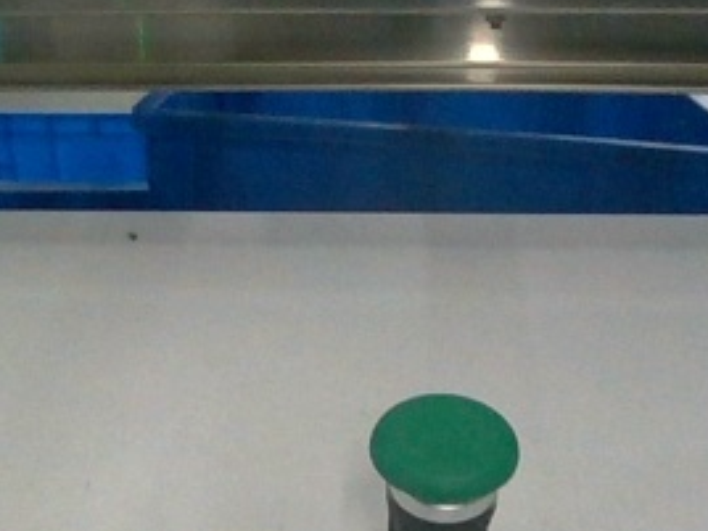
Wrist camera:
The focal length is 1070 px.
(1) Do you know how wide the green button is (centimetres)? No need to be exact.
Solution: Around 4 cm.
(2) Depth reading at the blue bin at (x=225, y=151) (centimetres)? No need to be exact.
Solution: Around 78 cm.
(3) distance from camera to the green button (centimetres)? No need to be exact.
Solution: Around 28 cm.
